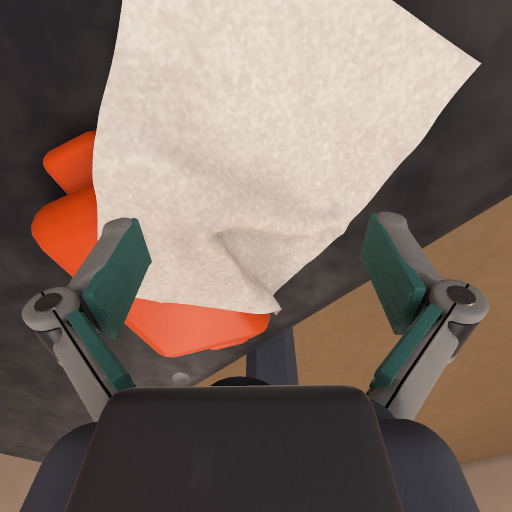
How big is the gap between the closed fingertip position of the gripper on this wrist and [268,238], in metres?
0.12

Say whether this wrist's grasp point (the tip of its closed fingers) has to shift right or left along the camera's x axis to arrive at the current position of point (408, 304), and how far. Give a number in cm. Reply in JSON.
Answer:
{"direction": "right", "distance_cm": 5.0}

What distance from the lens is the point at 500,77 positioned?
0.19m

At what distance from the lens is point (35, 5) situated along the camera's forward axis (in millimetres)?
167

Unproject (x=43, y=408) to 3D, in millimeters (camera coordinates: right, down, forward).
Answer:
(-335, 240, 484)

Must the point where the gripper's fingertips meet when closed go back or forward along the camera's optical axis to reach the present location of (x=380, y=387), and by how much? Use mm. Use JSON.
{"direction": "back", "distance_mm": 59}

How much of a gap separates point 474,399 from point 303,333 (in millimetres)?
1071

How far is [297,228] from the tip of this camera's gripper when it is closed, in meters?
0.11

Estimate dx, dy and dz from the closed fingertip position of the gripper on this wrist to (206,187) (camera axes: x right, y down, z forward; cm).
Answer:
(-3.0, -3.4, 5.4)

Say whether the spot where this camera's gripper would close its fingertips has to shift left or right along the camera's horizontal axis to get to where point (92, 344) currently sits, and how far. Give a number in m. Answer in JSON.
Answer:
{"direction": "left", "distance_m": 0.043}

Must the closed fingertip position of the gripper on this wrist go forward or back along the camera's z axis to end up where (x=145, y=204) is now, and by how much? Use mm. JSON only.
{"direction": "forward", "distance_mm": 56}

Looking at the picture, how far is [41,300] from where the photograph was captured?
0.09 metres

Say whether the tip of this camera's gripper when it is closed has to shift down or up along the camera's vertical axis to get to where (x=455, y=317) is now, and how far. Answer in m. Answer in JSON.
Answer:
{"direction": "down", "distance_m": 0.026}

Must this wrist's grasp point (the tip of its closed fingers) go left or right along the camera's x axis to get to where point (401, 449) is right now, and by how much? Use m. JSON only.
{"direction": "right", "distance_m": 0.024}

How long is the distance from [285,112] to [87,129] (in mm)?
134

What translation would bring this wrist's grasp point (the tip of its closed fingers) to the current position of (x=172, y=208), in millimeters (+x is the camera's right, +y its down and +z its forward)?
(-52, -21, 57)

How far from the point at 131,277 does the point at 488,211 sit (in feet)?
3.29

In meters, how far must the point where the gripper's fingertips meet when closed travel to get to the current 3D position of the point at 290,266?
0.16

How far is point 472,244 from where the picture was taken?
91.6 cm

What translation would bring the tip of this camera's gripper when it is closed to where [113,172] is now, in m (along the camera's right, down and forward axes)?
(-0.081, -0.040, 0.040)
